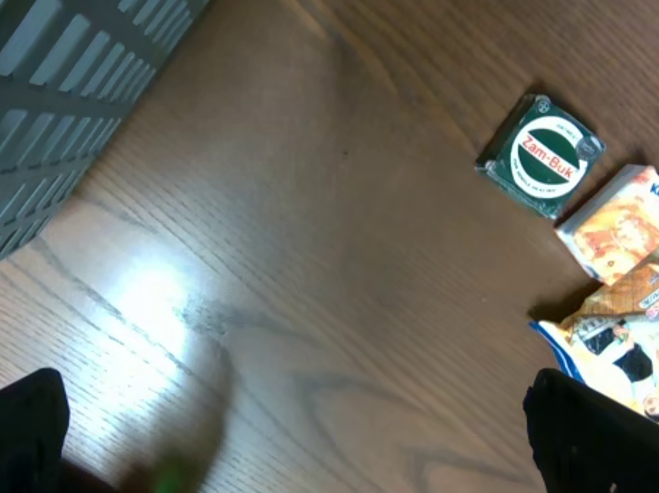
the dark green box located at (539, 157) along-axis offset from the fingertips:
0.246 m
sideways alignment to the dark green box located at (539, 157):
Right by 0.170 m
